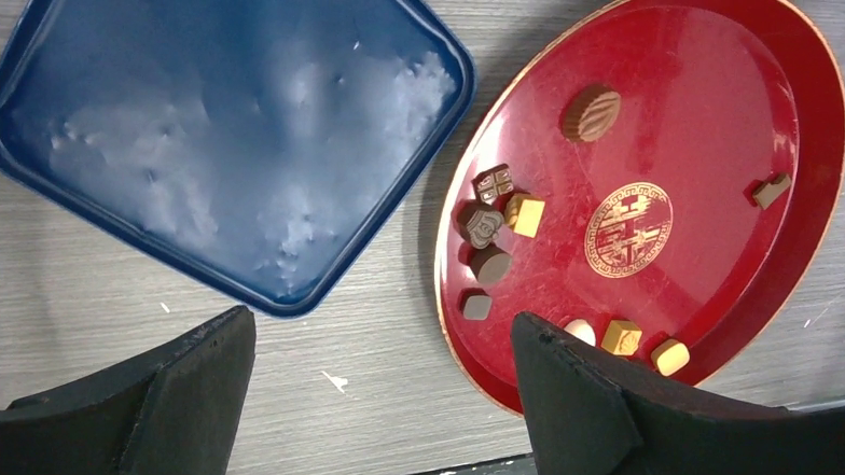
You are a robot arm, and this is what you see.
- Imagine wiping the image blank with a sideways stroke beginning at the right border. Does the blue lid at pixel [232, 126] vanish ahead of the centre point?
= no
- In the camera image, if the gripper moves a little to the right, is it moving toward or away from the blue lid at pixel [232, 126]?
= away from
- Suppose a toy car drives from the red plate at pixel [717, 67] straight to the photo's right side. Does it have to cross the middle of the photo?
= no
